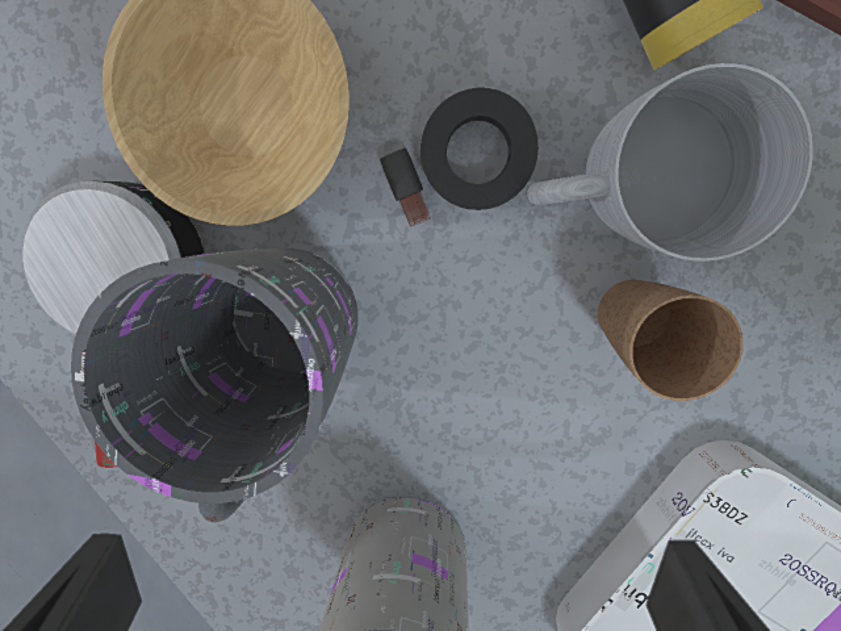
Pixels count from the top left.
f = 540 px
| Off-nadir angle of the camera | 13 deg |
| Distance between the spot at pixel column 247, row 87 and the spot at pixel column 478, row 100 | 11.9 cm |
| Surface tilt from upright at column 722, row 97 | 3 deg |
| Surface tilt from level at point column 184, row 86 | 42 deg |
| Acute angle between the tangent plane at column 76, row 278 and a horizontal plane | 0 deg |
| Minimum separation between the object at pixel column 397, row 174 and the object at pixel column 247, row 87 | 2.6 cm |
